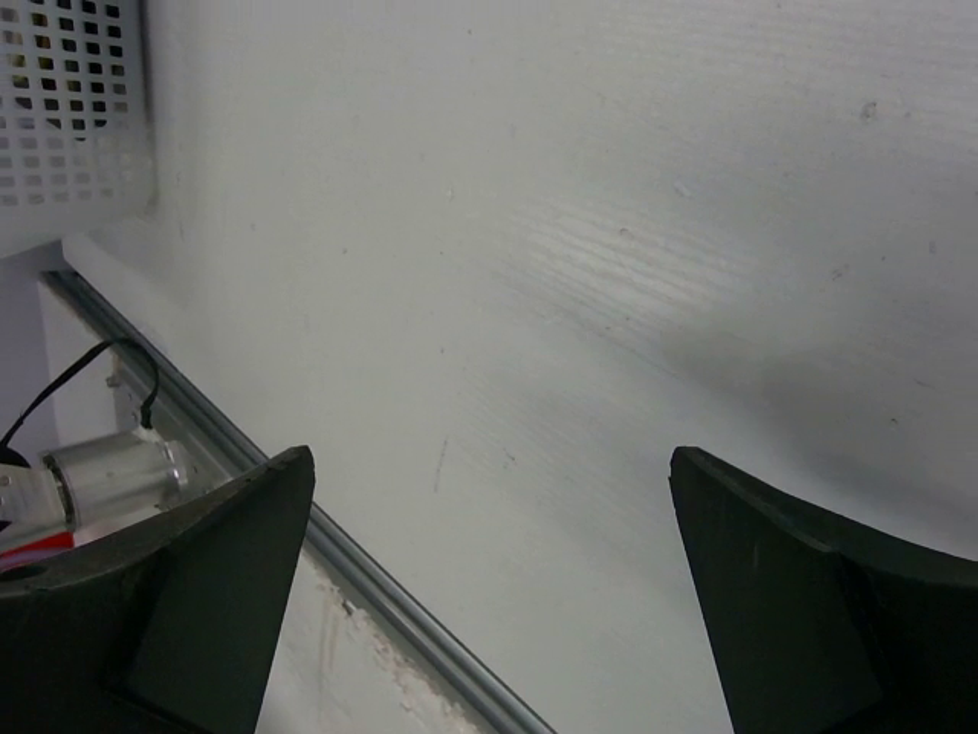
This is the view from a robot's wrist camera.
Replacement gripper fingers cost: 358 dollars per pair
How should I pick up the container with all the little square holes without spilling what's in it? Keep it level, gripping both sides
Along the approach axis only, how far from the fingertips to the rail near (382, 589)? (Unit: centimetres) approximately 5 cm
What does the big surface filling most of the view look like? White and smooth, with small scuffs and specks
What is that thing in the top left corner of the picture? A white plastic basket
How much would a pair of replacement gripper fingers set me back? A pair of replacement gripper fingers costs 358 dollars.
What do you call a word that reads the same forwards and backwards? A palindrome
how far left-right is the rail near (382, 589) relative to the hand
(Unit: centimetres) left: 6 cm
